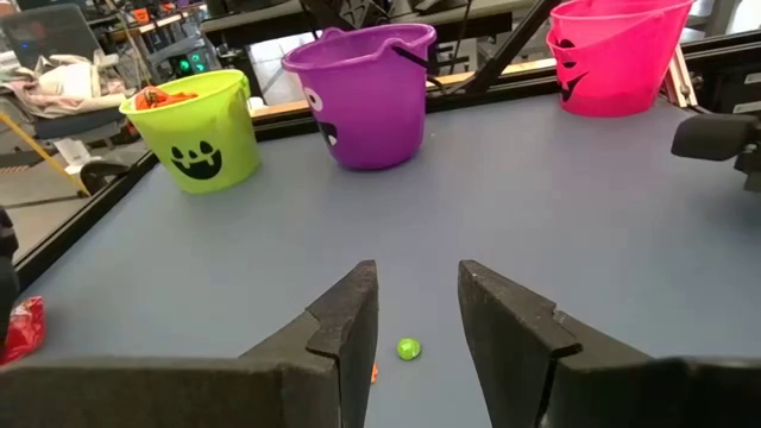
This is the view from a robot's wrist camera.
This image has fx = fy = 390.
Pushing the green basket at (196,131) from its left side in the image, would it travel toward the edge or the middle of the photo?
[a] the middle
[b] the edge
a
Looking at a transparency of this image from its reverse side, is the green basket at (196,131) to the right or left?
[a] left
[b] right
b
